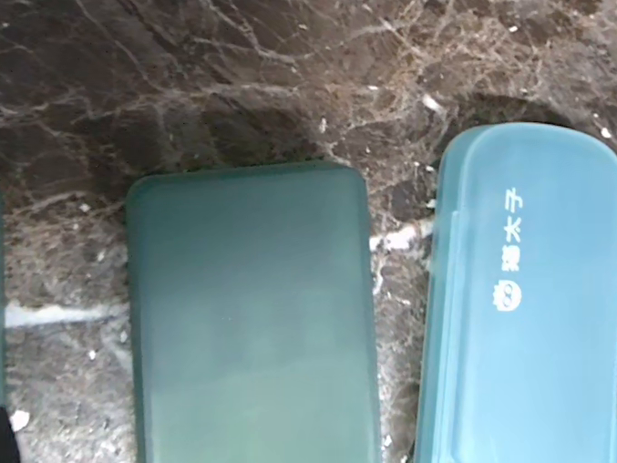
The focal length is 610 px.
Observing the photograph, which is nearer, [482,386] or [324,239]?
[324,239]

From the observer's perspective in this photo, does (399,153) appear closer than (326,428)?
No

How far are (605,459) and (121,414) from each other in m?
0.165

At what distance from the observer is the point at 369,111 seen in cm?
21.0

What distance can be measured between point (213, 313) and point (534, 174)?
4.59 inches

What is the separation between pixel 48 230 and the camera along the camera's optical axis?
18.3 centimetres

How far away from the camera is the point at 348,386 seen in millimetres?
188

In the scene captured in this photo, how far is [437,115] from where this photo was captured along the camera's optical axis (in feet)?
0.715

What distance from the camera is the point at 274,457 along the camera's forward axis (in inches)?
7.23

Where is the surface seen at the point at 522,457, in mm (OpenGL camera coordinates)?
(72, -68, -220)

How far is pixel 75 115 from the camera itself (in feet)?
0.594

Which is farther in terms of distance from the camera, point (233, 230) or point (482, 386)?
point (482, 386)

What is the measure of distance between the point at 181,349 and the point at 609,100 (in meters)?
0.189

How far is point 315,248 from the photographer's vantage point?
0.180 m

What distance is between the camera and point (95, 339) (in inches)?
7.51

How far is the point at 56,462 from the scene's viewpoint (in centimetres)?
19.2

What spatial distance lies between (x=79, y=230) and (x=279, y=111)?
6.9 cm

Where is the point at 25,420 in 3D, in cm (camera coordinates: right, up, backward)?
(-7.8, -4.7, -18.8)

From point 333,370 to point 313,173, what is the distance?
5.3cm

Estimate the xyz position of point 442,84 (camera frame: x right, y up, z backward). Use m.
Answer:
(0.049, 0.051, -0.217)

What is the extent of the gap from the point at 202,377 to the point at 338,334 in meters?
0.039
